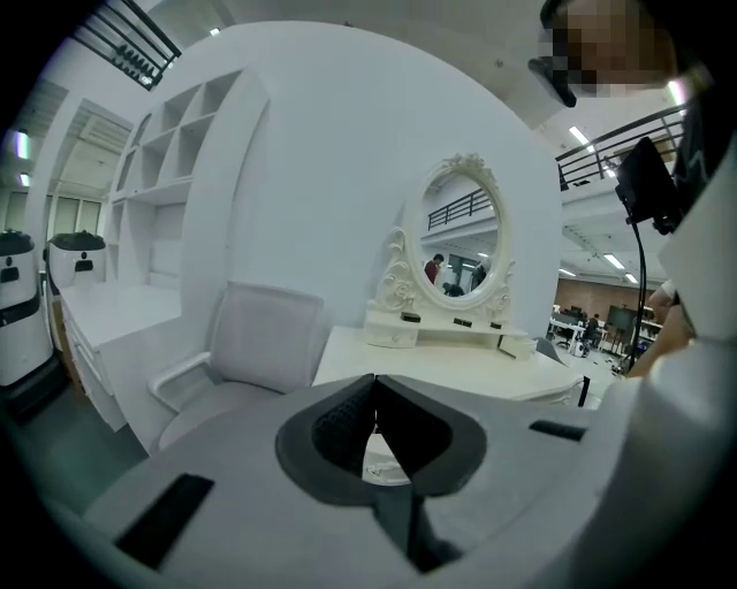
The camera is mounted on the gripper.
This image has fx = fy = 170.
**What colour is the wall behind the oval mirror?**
White

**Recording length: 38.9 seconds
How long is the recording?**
38.9 seconds

**Can you estimate how far the spot at pixel [362, 284] is from the white armchair at [259, 346]? Use a full sentence.**
The vector from the white armchair at [259, 346] to the spot at pixel [362, 284] has a length of 49.3cm.

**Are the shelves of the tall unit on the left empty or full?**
Empty

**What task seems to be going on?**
A gripper is being held or moved near a dressing table, but the exact task isn't clear.

